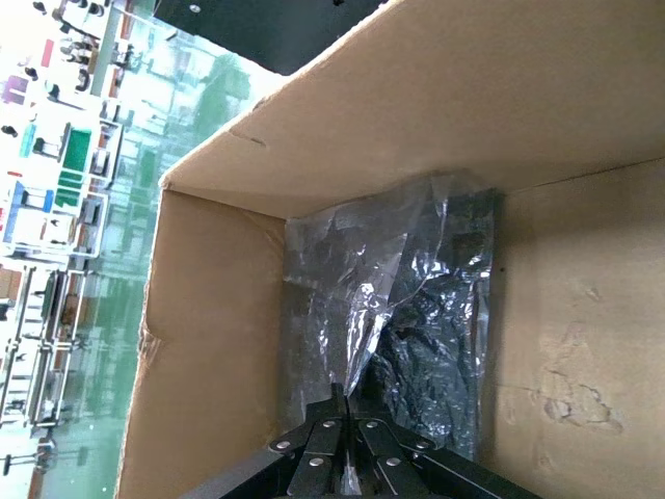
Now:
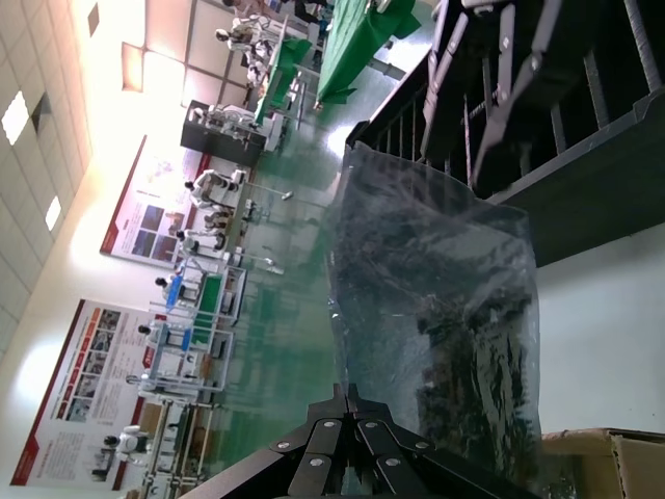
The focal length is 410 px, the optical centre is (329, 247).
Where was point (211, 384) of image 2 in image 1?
[84, 250]
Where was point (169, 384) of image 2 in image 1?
[31, 249]
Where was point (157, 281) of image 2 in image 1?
[4, 129]
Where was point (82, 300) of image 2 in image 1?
out of view
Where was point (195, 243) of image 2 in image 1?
[54, 87]
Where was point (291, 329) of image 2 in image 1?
hidden
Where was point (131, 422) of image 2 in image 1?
out of view
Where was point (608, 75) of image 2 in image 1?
out of view
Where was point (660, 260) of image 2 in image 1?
out of view
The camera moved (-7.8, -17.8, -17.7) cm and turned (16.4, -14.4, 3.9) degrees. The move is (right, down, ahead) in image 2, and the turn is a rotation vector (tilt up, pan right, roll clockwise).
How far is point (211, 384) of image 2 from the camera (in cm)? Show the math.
Match in image 1: (84, 250)
Lens distortion: small
Without the rotation = (84, 250) rotated by (-16.4, 14.4, -3.9) degrees = (205, 377)
Disparity in y = 377 - 384 = -7 px, too small to triangulate
Depth ≈ 637.6 cm
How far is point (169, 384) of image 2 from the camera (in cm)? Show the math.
Match in image 1: (31, 249)
Lens distortion: small
Without the rotation = (31, 249) rotated by (-16.4, 14.4, -3.9) degrees = (162, 377)
Disparity in x = 162 - 169 = -7 px, too small to triangulate
Depth ≈ 621.5 cm
